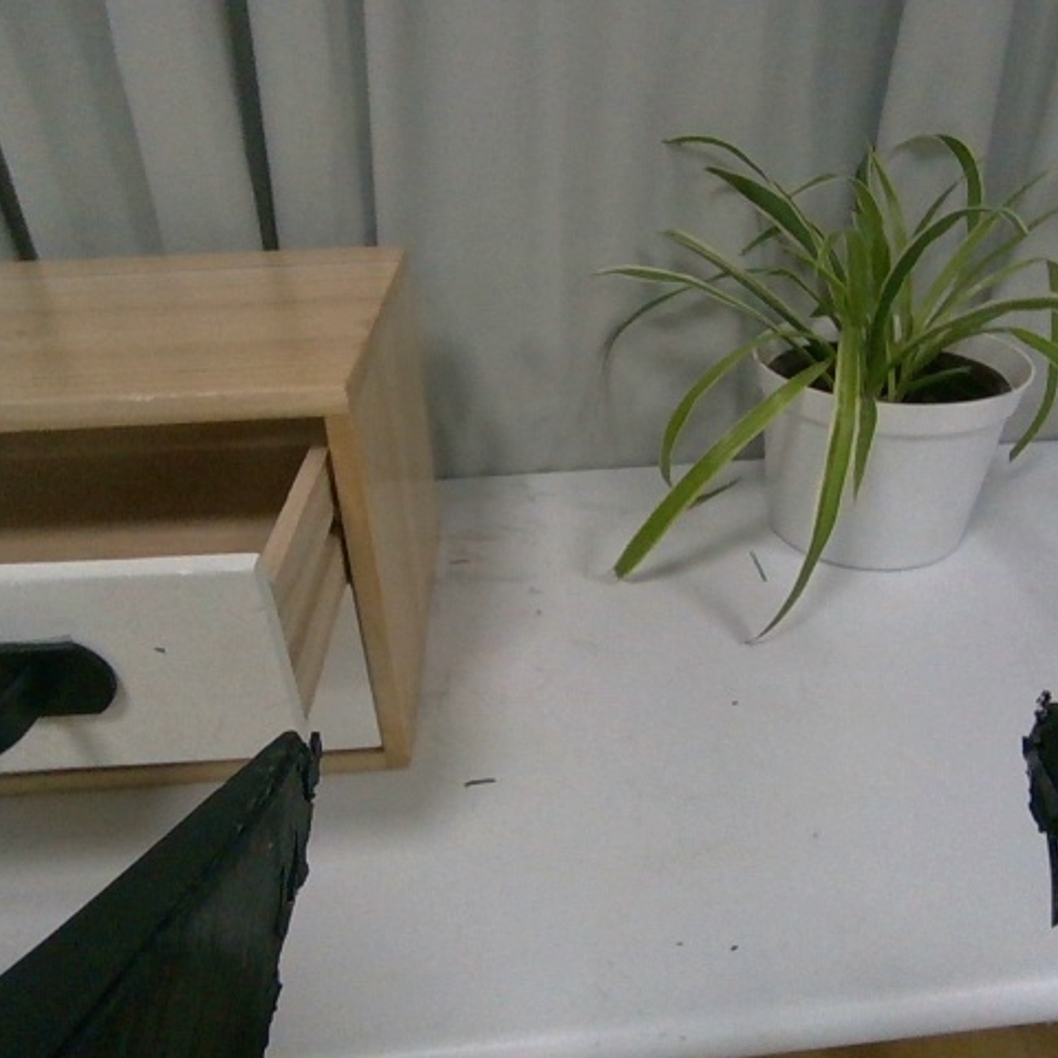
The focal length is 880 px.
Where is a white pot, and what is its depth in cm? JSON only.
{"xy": [931, 450], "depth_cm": 54.8}
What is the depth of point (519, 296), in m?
0.650
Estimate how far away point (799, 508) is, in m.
0.609
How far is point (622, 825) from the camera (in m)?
0.425
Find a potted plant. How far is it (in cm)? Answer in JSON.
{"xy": [882, 320], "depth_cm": 55.9}
